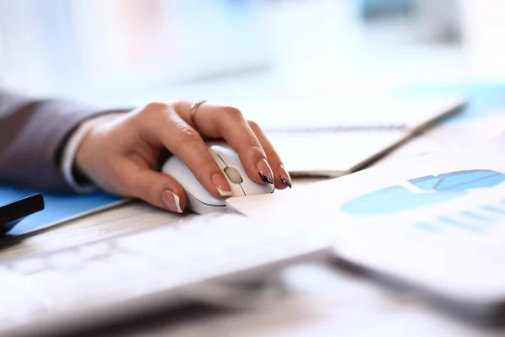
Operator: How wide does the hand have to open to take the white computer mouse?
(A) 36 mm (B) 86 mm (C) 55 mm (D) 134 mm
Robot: C
